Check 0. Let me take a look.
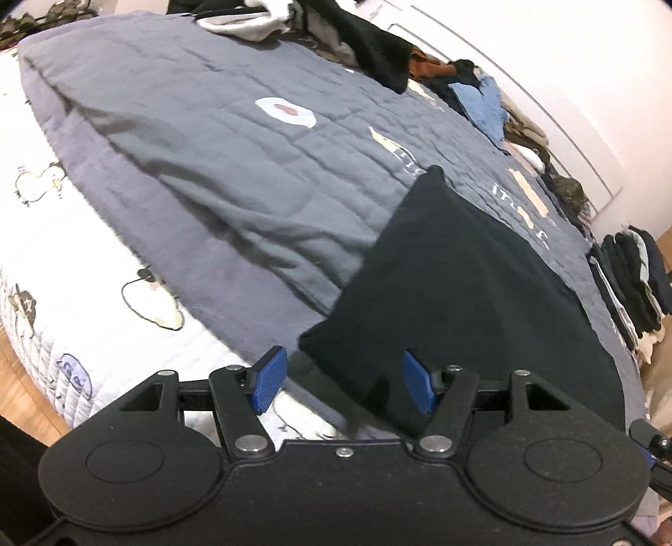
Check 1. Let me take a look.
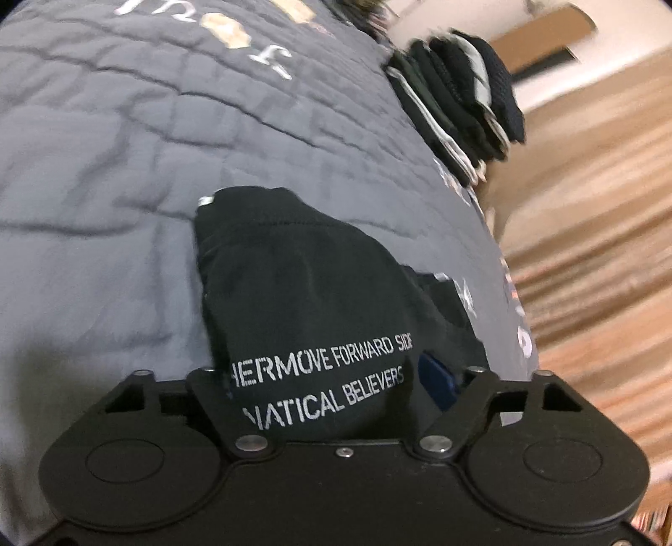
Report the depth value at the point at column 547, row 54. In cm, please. 118.1
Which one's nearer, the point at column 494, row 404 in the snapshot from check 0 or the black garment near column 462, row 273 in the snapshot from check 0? point at column 494, row 404 in the snapshot from check 0
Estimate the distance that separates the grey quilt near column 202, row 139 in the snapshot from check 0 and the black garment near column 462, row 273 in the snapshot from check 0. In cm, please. 23.6
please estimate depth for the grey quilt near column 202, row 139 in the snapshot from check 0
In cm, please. 21.5
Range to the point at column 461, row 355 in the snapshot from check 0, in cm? 20.4
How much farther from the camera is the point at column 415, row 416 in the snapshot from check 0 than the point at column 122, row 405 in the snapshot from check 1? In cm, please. 11.0
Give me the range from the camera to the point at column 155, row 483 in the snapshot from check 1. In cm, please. 4.0
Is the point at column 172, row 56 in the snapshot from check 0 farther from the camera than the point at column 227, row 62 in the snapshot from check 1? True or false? true
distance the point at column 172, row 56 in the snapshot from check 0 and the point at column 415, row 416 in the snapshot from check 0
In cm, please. 43.7
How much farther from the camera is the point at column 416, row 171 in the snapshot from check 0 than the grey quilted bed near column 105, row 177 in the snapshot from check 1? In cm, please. 28.4
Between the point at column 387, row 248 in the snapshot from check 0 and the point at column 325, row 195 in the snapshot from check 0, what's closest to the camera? point at column 387, row 248 in the snapshot from check 0
